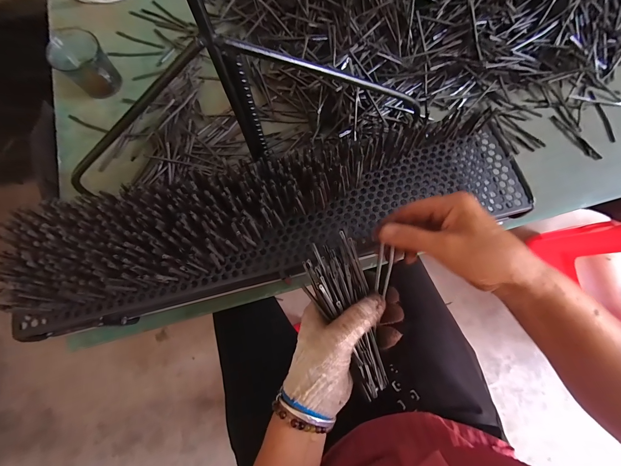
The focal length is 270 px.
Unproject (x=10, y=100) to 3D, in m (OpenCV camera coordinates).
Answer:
(-0.989, -0.437, 0.898)

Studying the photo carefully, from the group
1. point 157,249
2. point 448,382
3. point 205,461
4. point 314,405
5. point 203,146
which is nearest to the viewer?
point 314,405

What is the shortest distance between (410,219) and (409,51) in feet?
1.216

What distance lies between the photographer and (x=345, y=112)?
419 mm

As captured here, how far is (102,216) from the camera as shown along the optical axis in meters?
0.291

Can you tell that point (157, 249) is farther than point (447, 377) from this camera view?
No

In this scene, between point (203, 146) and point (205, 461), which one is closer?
point (203, 146)

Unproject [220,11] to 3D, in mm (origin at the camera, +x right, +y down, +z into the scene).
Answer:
(-170, -418, 515)

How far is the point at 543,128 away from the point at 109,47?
30.31 inches

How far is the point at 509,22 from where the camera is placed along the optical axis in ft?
1.448

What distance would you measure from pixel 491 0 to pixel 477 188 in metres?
0.359

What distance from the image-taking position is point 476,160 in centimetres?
33.8

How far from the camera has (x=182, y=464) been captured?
854mm

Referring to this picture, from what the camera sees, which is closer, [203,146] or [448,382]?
[448,382]

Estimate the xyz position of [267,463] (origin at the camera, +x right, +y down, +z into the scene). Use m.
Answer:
(-0.038, 0.204, 0.241)

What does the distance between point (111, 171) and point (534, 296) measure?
0.570 m

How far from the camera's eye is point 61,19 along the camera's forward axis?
510 mm

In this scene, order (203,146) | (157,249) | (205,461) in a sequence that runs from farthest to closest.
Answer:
(205,461), (203,146), (157,249)

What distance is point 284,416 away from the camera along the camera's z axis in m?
0.238

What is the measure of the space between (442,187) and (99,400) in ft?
3.760

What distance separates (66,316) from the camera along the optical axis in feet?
1.016

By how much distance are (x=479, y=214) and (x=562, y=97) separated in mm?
415

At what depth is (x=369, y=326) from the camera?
0.806 feet
